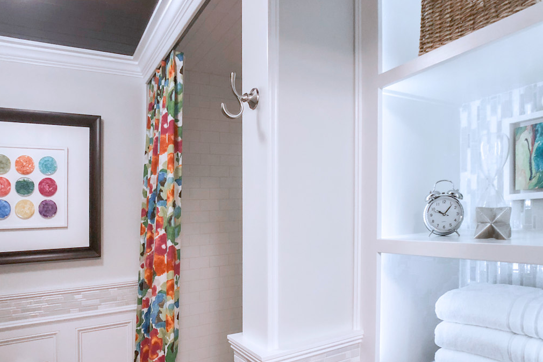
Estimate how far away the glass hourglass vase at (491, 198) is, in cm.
83.9
